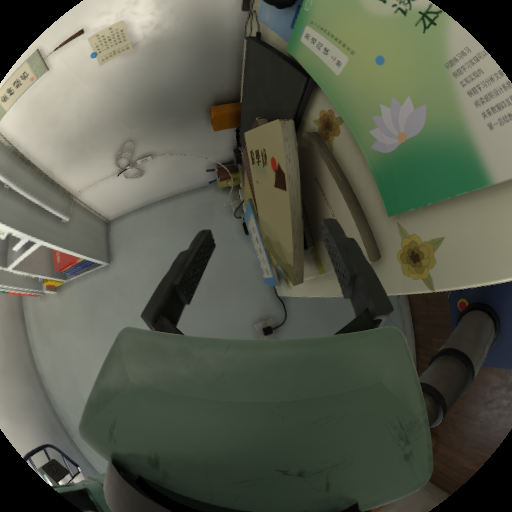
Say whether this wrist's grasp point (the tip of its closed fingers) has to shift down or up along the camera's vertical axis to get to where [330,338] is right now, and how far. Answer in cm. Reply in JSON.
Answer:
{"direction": "down", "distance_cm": 3.6}

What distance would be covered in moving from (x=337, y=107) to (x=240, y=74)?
423mm

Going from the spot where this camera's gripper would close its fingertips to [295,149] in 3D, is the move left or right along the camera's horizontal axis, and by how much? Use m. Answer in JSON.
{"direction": "right", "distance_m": 0.035}

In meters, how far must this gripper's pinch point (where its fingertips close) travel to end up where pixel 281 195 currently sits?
0.108

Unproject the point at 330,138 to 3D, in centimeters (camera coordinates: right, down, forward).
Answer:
(9.3, -14.6, 18.7)

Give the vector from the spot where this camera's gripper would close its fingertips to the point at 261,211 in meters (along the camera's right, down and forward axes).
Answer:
(0.003, -0.065, 0.204)

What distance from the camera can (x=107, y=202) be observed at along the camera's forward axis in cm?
62.9

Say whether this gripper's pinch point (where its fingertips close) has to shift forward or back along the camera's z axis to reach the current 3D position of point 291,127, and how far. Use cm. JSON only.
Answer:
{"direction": "forward", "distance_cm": 2.7}

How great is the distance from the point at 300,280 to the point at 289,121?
0.217 m

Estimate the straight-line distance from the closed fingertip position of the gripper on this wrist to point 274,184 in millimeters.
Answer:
125

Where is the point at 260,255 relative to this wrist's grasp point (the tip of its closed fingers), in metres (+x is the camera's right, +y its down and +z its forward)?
(0.008, 0.015, 0.517)

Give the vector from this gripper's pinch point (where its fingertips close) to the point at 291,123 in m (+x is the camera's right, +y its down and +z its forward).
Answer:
(0.030, -0.121, 0.024)

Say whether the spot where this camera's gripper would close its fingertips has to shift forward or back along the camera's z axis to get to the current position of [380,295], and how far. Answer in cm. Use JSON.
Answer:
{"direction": "back", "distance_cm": 7.3}

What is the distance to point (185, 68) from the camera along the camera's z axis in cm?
27.0

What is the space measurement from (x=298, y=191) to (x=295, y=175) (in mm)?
20

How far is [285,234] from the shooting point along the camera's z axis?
0.825 ft

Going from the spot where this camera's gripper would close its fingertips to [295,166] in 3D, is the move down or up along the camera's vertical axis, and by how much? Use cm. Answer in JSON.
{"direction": "up", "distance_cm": 8.1}

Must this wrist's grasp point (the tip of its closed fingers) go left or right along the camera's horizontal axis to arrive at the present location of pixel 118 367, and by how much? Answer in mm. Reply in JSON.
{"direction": "left", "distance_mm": 46}

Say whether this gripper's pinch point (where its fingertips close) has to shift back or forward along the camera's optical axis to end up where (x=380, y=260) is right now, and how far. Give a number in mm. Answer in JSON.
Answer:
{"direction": "forward", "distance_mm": 43}

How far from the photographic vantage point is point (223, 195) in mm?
841
